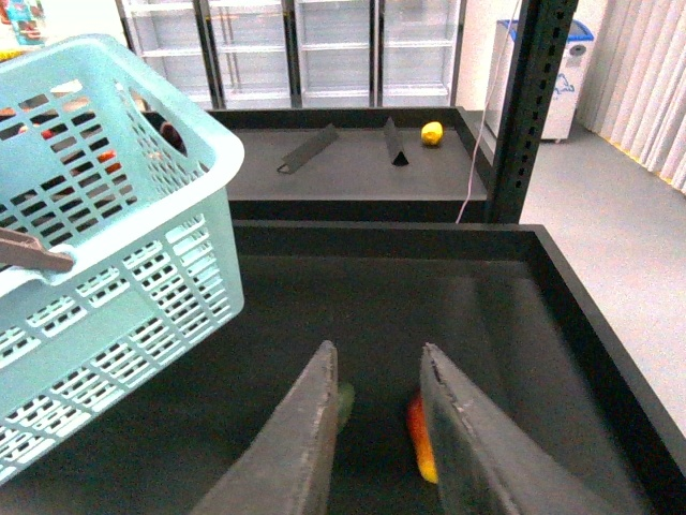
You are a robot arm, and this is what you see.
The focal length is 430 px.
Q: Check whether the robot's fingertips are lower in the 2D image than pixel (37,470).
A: no
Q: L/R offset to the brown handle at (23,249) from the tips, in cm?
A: left by 15.5 cm
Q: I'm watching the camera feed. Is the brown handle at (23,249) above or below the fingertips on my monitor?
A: above
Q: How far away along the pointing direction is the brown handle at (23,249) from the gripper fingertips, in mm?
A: about 95 mm
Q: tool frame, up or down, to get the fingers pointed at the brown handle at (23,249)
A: down
